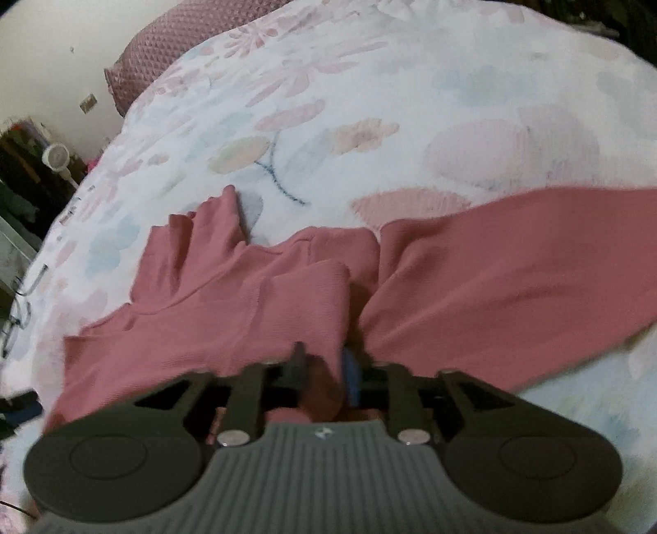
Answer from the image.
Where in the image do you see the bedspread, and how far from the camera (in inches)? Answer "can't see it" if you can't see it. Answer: [370, 82], 15.0 inches
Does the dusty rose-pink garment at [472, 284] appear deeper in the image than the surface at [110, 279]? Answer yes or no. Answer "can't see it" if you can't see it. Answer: no
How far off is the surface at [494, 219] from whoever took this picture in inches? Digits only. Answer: 7.3
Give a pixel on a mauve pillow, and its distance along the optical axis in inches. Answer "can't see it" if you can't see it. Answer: [164, 62], 51.6 inches
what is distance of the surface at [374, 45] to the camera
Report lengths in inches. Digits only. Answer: 19.5
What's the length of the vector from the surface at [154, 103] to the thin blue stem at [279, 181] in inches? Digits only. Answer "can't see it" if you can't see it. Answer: 54.5
